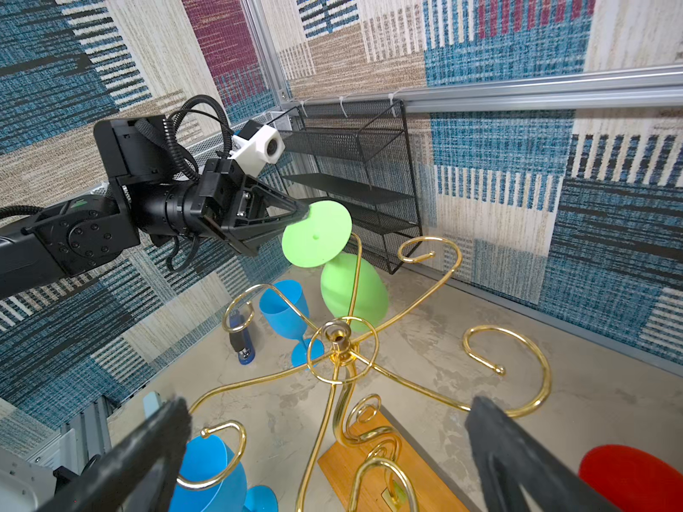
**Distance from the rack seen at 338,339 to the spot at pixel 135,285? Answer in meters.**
0.661

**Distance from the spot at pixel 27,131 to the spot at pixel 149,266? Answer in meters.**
0.313

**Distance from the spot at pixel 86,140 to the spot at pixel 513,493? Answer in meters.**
0.754

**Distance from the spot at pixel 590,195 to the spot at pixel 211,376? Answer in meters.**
0.772

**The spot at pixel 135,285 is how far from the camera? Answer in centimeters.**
66.3

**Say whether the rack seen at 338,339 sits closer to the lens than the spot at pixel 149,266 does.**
yes

